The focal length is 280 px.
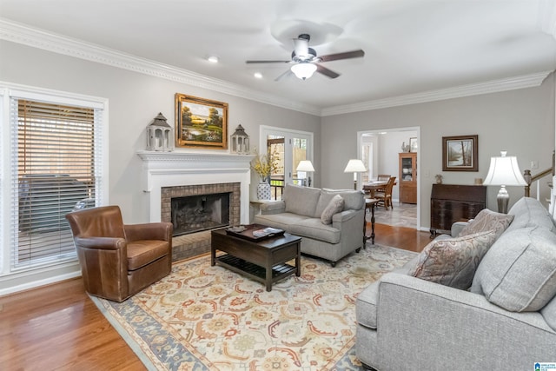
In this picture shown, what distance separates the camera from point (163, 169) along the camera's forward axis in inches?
154

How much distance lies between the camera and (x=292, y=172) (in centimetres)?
633

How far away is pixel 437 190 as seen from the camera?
16.8 ft

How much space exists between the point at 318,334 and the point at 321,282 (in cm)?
94

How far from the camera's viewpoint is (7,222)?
2.83m

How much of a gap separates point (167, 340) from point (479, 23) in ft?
13.2

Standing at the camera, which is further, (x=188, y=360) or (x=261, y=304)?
(x=261, y=304)

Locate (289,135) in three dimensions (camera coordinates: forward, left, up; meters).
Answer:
(6.15, -0.26, 1.12)

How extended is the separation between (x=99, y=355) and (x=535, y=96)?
6.40 metres

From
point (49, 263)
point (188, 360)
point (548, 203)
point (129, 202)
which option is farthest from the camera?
point (548, 203)

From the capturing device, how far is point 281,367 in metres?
1.79

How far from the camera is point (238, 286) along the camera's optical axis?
2961mm

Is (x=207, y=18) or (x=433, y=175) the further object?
(x=433, y=175)

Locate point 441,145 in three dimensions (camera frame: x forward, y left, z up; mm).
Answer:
(5277, -3112, 759)

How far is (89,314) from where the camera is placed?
2.44 m

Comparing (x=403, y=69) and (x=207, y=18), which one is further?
(x=403, y=69)

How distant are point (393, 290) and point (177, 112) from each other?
3775 mm

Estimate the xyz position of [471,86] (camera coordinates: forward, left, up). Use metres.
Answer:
(4.85, -3.38, 1.73)

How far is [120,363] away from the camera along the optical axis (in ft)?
6.03

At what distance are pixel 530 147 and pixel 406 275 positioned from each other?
14.9 feet

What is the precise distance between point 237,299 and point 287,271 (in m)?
0.67

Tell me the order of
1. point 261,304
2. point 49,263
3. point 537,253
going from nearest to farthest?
point 537,253
point 261,304
point 49,263

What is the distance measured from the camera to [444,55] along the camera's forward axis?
355 cm
